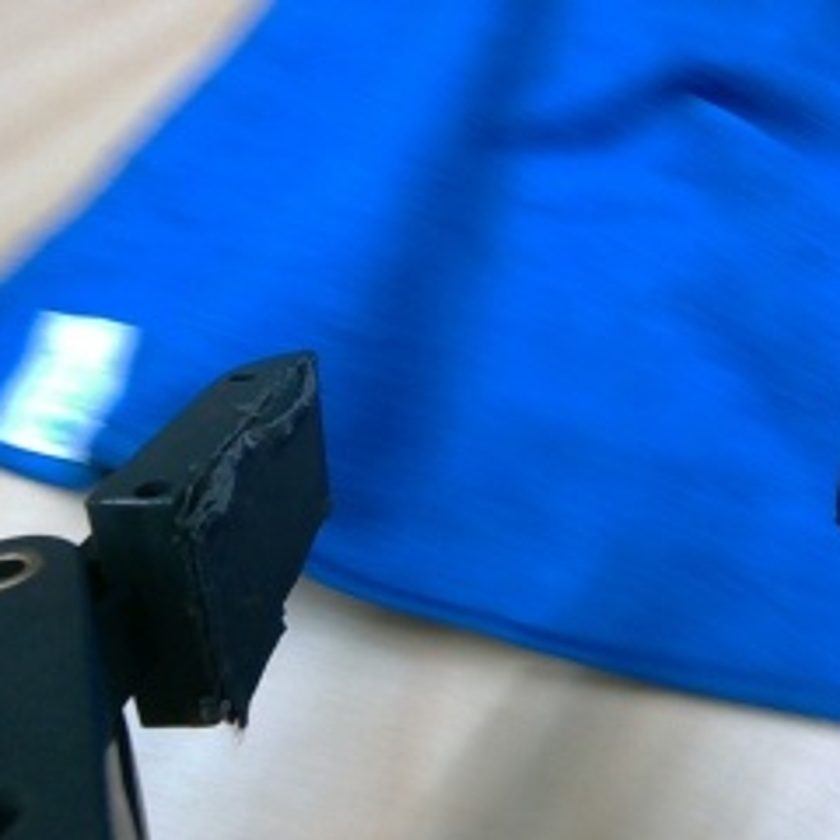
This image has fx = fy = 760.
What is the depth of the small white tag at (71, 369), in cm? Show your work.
True size ≈ 3.6 cm
Edges: (32, 450), (97, 318)
Size in pixels = √((97 − 32)² + (450 − 318)²) = 147 px
Distance = focal length × true size / size in pixels = 760 × 3.6 / 147 = 18.6 cm
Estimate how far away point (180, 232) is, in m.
0.201
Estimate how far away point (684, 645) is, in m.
0.149
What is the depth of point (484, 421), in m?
0.174
